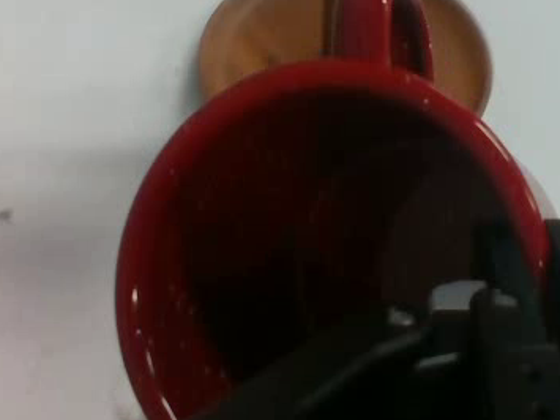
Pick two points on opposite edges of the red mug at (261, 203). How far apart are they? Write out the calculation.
Physical size ~ 7.8 cm
Endpoints: (117, 265), (473, 115)
Apparent size = sqrt((473 - 117)**2 + (265 - 115)**2) = 386 px
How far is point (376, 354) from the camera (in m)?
0.13
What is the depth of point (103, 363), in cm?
39.6
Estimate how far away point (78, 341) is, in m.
0.40
